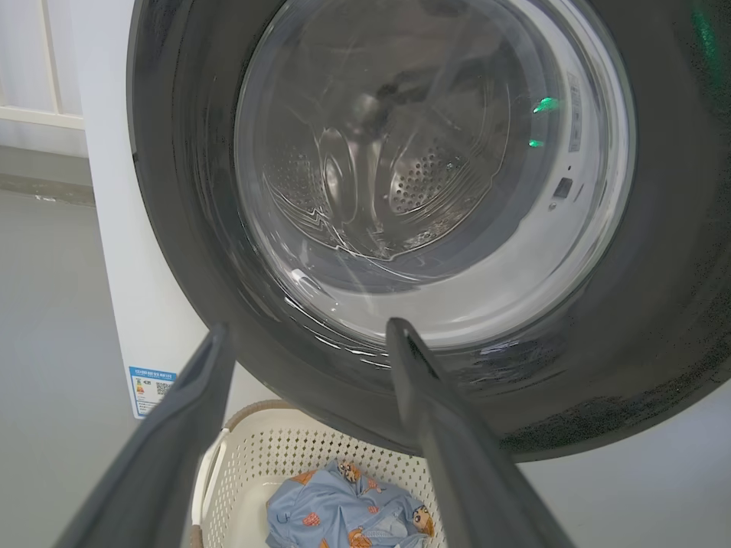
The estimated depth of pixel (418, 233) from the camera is 44.6 cm.
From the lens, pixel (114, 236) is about 37.3 cm away.
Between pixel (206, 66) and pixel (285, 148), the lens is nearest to pixel (206, 66).
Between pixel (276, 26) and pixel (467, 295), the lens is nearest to pixel (276, 26).
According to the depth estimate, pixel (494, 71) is 35.4 cm from the camera.
